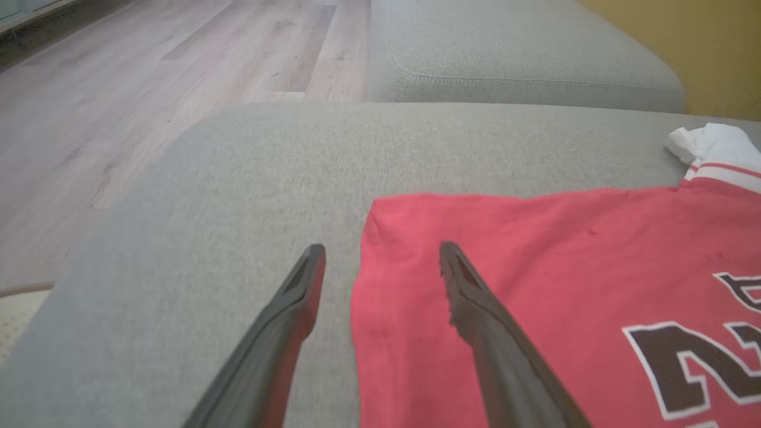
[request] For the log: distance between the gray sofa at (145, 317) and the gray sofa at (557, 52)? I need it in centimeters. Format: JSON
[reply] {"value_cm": 63.2}
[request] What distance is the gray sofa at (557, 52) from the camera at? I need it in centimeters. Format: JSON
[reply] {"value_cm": 47.2}
